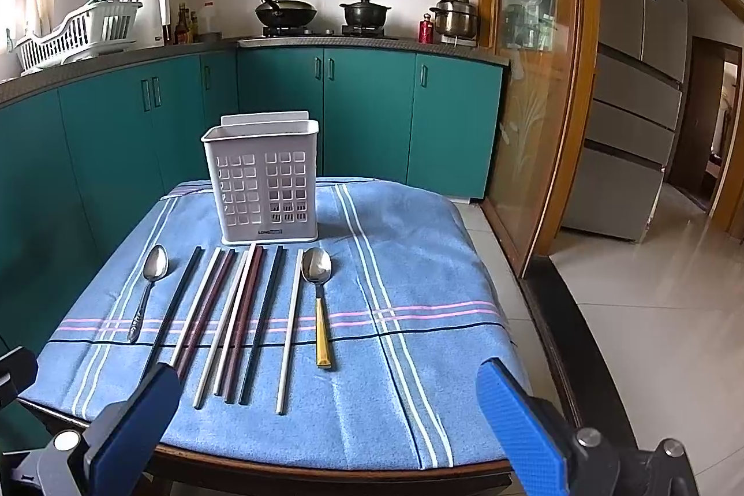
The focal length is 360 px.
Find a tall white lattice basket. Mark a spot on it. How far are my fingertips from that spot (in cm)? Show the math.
Where the fingertips would meet: pixel (332, 361), depth: about 12.9 cm
Tall white lattice basket: pixel (262, 165), depth: about 42.6 cm
Forward = object depth - fingertip depth = 42.6 - 12.9 = 29.7 cm
Right of the fingertips: about -8.4 cm
Down from the fingertips: about -15.8 cm
Distance = sqrt(forward^2 + right^2 + down^2) = sqrt(29.7^2 + (-8.4)^2 + (-15.8)^2) = 34.7 cm
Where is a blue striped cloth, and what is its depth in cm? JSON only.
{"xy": [416, 316], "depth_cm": 37.6}
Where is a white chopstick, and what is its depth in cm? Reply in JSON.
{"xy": [298, 272], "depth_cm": 43.5}
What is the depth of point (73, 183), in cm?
66.0
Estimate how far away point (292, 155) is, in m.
0.422
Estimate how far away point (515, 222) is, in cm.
132.7
